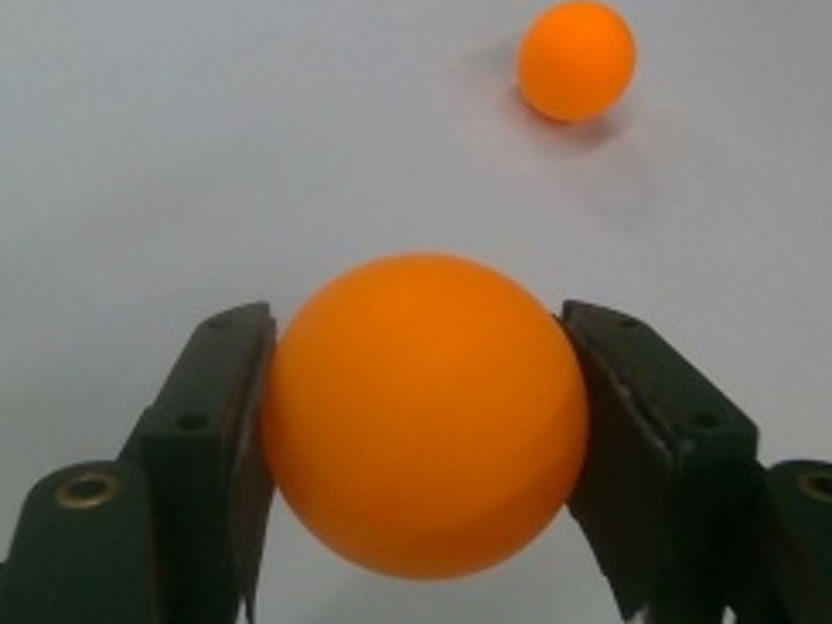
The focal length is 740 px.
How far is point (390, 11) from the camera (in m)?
0.294
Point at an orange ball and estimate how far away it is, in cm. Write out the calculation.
Pixel: (577, 49)
Opposite edges: (577, 1), (577, 121)
Size in pixels = 121 − 1 = 120 px
Real size ≈ 3.9 cm
Depth = focal length × real size ÷ size in pixels = 740 × 3.9 ÷ 120 = 24.1 cm
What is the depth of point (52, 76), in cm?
25.2
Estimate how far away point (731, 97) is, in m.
0.292
